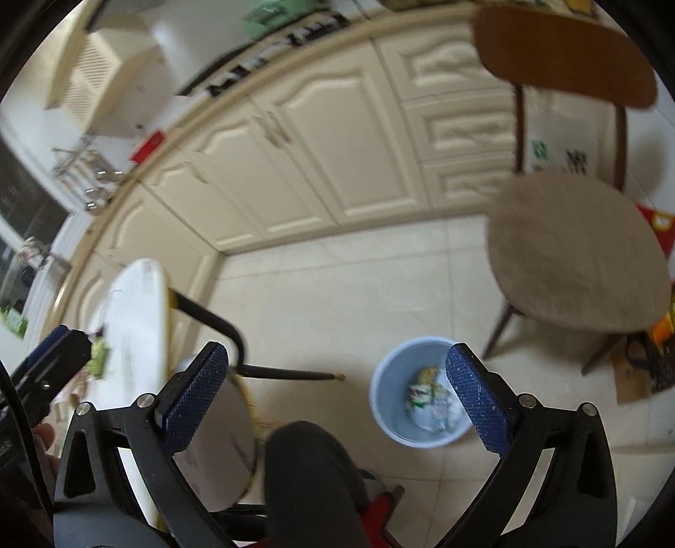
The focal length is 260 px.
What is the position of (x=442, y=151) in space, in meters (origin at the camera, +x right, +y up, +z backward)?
(0.355, 0.398, -0.742)

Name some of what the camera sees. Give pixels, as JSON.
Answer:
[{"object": "dark-trousered knee", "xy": [312, 476]}]

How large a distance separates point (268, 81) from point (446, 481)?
1.314 m

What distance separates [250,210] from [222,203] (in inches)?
5.80

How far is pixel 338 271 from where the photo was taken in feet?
3.703

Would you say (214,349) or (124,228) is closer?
(214,349)

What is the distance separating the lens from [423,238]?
1.034 m

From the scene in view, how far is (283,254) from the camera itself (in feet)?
4.377

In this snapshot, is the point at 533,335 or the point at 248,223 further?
the point at 248,223

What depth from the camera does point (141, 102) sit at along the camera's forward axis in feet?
3.639

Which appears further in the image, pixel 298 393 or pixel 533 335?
pixel 298 393

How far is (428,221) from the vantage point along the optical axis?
106.1cm

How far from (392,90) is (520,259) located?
1.851ft

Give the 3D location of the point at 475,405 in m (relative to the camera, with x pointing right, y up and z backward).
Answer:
(0.053, -0.050, -0.079)

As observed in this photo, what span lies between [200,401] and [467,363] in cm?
10.6

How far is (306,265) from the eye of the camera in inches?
48.16

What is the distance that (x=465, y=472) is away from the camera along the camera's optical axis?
1.758ft

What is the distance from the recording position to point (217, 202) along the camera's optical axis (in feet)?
3.668
